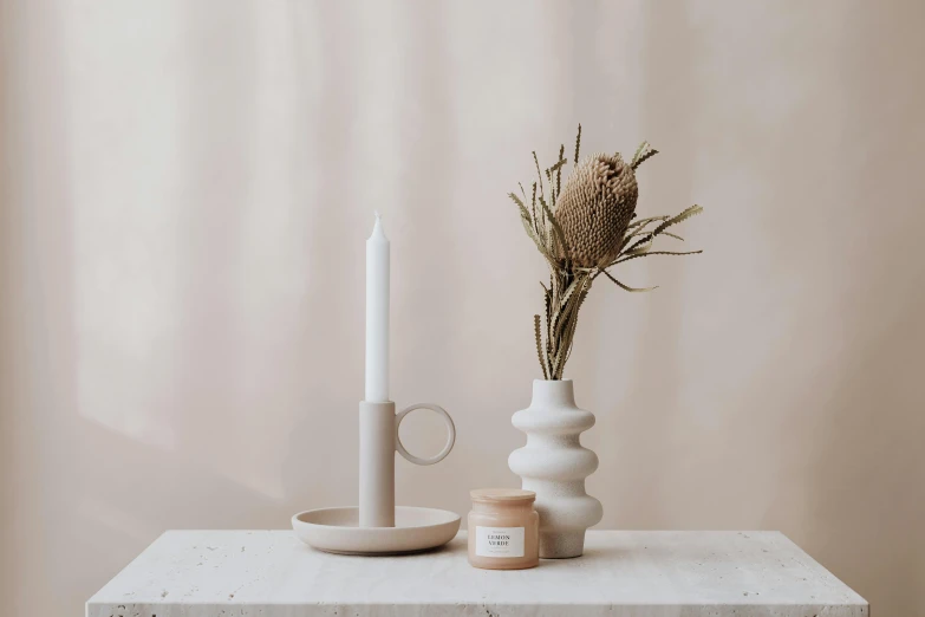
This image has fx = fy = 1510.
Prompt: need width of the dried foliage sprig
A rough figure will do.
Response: 0.2 metres

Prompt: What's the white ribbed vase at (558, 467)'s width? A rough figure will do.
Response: 0.1 metres

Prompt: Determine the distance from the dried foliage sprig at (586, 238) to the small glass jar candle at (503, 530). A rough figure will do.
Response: 0.3 metres

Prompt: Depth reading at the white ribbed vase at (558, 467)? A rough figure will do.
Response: 1.6 metres

